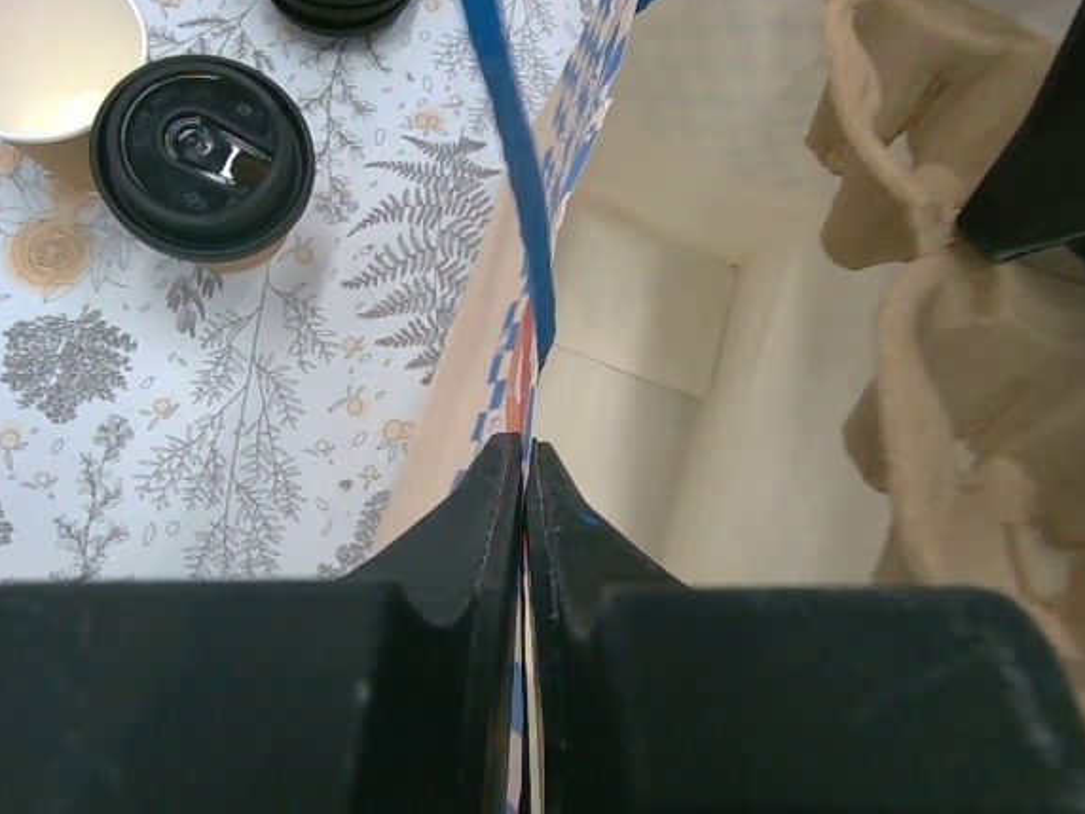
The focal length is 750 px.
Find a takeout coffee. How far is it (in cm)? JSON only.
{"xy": [200, 145], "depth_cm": 30.3}
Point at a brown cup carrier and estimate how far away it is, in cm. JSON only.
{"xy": [1002, 420], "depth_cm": 18.1}
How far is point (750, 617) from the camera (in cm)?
3.2
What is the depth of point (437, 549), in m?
0.09
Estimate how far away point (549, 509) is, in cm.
10.2
